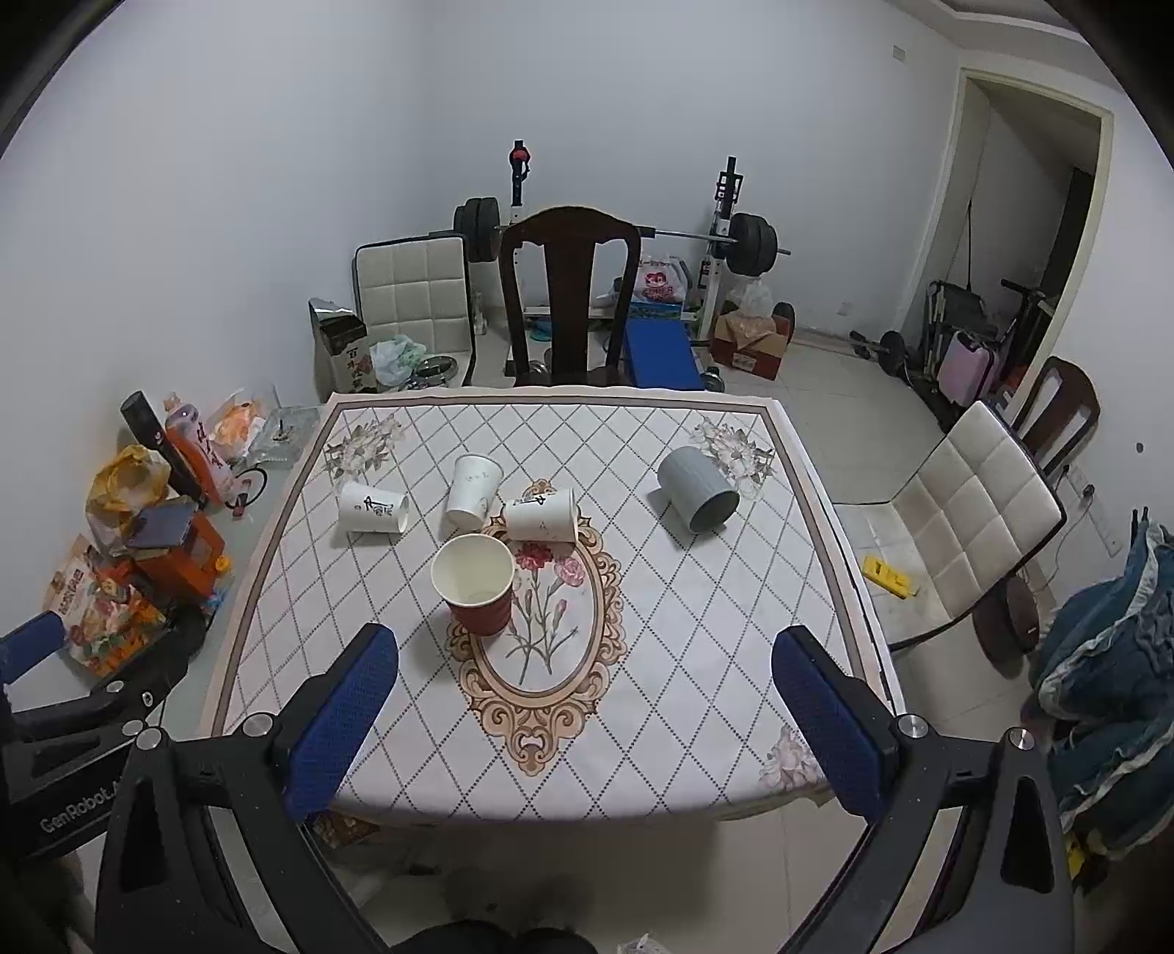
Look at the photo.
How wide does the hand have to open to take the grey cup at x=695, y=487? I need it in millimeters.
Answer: 86 millimeters
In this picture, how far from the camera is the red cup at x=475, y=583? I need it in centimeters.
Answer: 47.3 centimeters
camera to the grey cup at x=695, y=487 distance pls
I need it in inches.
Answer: 23.7 inches
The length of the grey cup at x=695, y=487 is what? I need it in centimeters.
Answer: 13.0 centimeters
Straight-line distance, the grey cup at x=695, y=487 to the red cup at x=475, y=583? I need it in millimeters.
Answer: 315 millimeters
